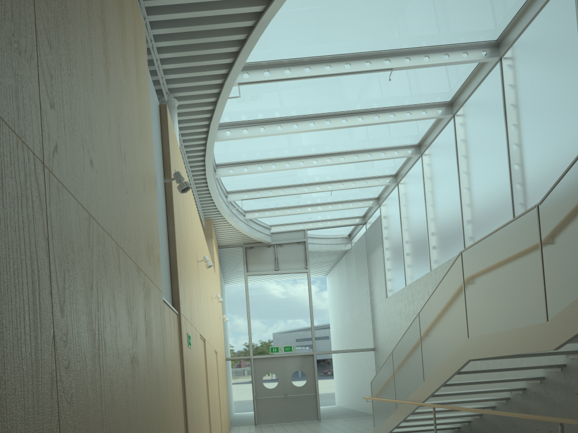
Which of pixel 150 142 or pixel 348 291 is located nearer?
pixel 150 142

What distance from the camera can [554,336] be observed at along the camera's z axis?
13.2 ft

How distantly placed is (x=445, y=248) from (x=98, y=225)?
9018mm

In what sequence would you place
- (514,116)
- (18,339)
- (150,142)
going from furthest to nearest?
(514,116) → (150,142) → (18,339)

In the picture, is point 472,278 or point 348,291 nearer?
point 472,278

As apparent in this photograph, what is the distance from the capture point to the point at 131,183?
3.12m

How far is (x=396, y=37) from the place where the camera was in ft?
26.6

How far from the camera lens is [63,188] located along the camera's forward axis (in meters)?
1.86

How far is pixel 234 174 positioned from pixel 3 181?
9982 mm

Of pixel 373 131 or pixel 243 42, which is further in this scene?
pixel 373 131

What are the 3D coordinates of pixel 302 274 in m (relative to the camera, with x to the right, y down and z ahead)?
(0.44, 1.80, 16.02)

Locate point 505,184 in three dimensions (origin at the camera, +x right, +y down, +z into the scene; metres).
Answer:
(3.31, -0.45, 8.16)

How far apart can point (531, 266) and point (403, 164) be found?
855 cm

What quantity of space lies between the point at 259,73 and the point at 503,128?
148 inches

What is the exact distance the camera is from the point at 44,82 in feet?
6.04

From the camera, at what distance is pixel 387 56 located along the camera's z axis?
8.44m

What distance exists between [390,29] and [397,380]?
16.9 feet

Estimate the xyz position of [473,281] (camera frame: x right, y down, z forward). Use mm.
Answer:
(2035, 701, 5563)

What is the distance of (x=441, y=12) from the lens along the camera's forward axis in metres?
7.74

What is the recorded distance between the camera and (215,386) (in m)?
8.96

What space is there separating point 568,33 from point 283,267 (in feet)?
34.3

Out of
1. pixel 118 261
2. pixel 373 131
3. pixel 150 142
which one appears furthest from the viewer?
pixel 373 131

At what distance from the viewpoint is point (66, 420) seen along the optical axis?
1.50m
